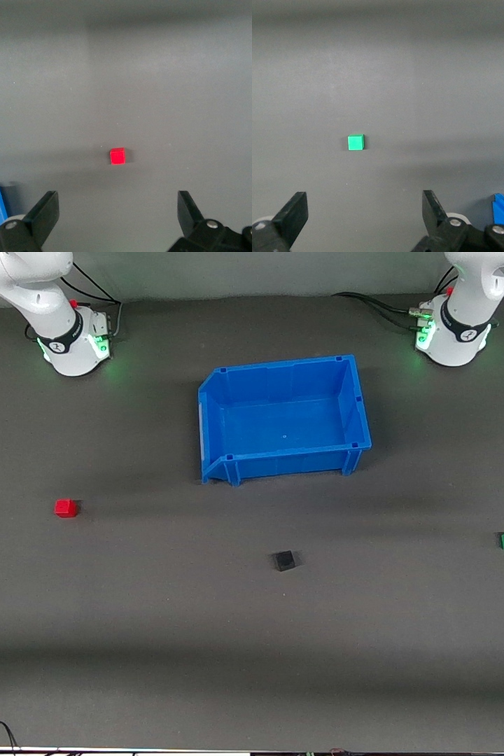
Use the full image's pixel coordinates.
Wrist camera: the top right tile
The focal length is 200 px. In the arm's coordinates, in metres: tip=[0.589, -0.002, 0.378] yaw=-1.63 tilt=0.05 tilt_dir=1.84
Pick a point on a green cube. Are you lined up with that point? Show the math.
Green cube: at (355, 142)
Where the gripper would land: (381, 136)
Offset right in the picture ~ -0.068 m
Offset up in the picture ~ -0.012 m
Picture right, in the arm's axes = (cos(yaw), sin(yaw)) = (cos(-1.63), sin(-1.63)) = (-0.059, -0.998)
Picture up, in the arm's axes = (-sin(yaw), cos(yaw)) = (0.998, -0.059)
Move = offset right * picture right + offset up * picture up = -0.068 * (-0.059, -0.998) + (-0.012) * (0.998, -0.059) = (-0.008, 0.069) m
New position = tip + move = (0.589, -0.002) + (-0.008, 0.069) = (0.581, 0.067) m
Length of the move = sqrt((-0.008)**2 + 0.069**2) = 0.069 m
Lined up (within 0.02 m)? 0.069 >= 0.02, so no
